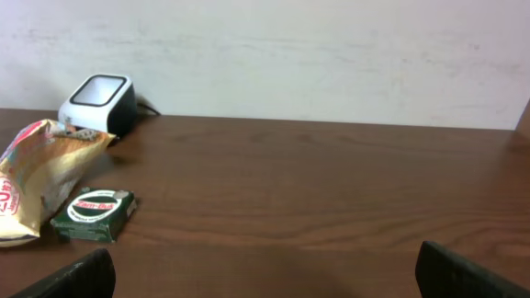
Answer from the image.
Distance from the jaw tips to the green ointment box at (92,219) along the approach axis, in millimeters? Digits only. 188
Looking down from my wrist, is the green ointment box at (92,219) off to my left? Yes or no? yes
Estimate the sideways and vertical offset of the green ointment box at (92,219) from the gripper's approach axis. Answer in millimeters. left: 177, then down: 112
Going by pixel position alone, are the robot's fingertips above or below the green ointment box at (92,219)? below
